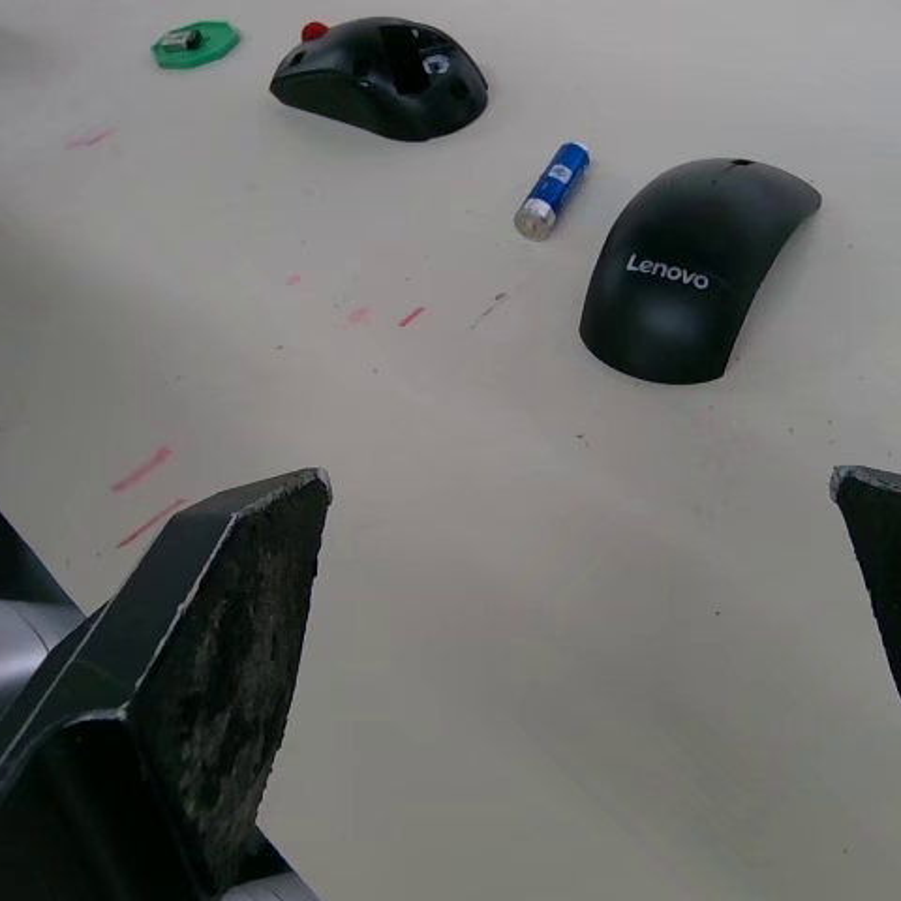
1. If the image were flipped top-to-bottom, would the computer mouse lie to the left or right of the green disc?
Right.
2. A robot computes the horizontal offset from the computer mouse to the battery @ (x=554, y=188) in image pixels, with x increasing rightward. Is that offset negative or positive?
Negative.
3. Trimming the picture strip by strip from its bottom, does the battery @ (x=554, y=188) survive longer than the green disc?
No.
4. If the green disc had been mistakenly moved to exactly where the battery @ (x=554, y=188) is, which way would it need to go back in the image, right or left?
Left.
